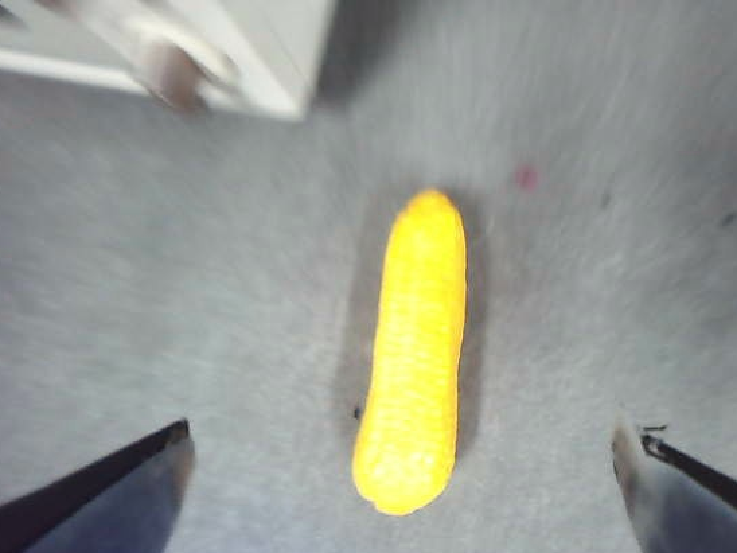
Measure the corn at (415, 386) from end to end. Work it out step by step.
True span ≈ 13.8 cm
Edges: (395, 514), (445, 195)
Span in pixels = √((445 - 395)² + (514 - 195)²) = 323 px
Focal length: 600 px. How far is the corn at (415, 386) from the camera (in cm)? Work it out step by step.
Distance from the camera = focal length · true span / span in pixels = 600 · 13.8 / 323 = 25.6 cm
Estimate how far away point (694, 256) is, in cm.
27.2
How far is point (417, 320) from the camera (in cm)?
25.1
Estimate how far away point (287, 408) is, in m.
0.29
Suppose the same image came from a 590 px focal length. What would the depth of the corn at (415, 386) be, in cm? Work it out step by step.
Distance from the camera = focal length · true span / span in pixels = 590 · 13.8 / 323 = 25.2 cm
